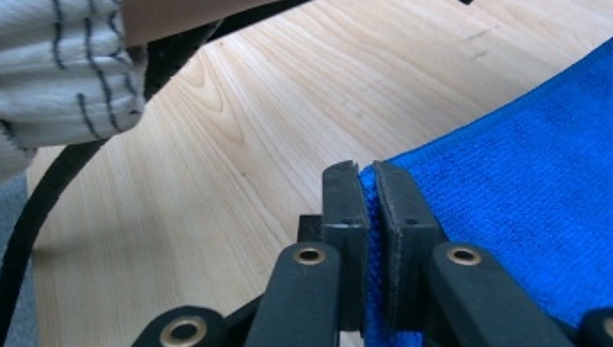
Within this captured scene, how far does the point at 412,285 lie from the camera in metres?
0.076

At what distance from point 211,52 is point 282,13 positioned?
0.079 m

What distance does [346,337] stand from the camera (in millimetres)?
155

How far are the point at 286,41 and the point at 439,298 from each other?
11.48 inches

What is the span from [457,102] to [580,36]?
0.371 feet

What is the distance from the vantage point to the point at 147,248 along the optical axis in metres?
0.203

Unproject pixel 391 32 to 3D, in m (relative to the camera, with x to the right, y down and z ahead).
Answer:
(0.068, -0.112, 0.303)

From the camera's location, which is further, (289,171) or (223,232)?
(289,171)

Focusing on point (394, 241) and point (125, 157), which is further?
point (125, 157)

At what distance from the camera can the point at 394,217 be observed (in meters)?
0.078

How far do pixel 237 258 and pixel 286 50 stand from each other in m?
0.187

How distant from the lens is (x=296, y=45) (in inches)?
12.40

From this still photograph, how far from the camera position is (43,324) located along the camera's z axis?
185mm

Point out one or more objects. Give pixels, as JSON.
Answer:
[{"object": "blue cloth", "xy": [578, 196]}]

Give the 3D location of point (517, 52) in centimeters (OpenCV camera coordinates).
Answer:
(14.6, -8.4, 25.8)

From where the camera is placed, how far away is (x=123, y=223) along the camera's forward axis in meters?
0.218

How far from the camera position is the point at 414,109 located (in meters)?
0.237

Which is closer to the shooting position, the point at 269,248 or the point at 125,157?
the point at 269,248
